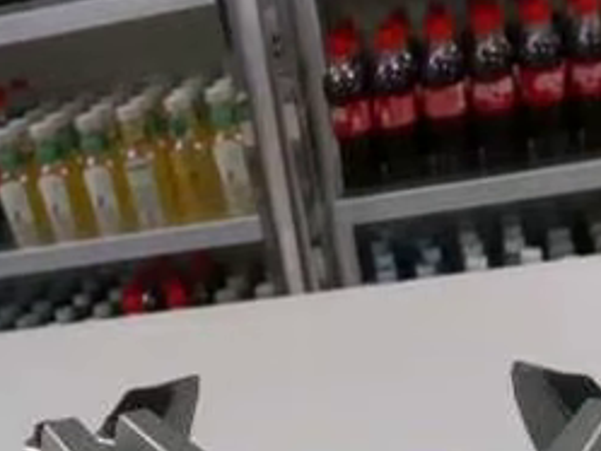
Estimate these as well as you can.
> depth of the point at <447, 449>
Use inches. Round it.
About 17 in.
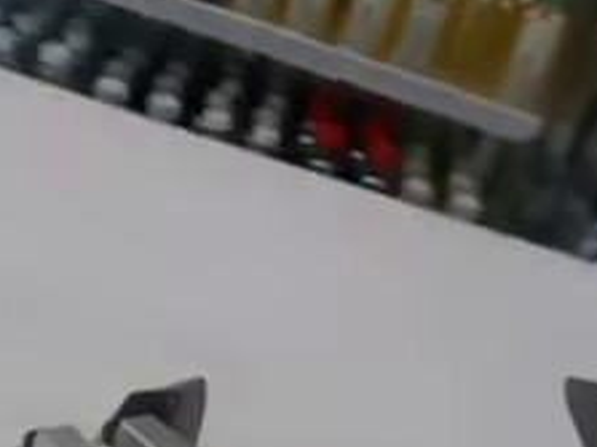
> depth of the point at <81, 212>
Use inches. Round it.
About 19 in.
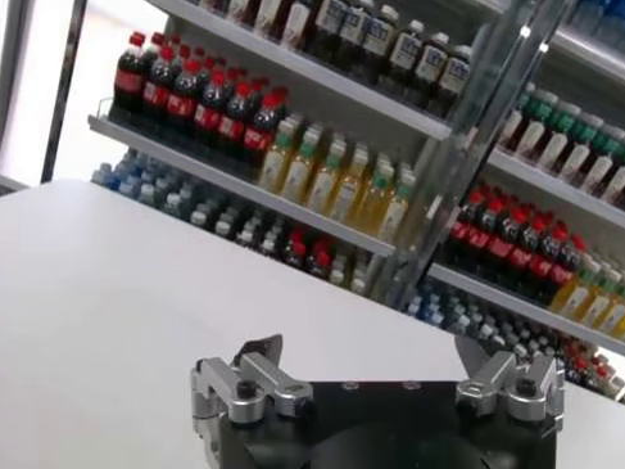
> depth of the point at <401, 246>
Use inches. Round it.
About 45 in.
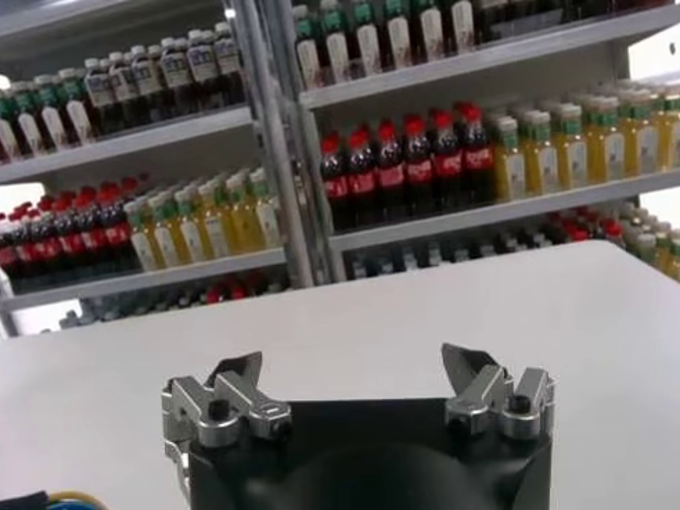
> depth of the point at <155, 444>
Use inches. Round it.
About 15 in.
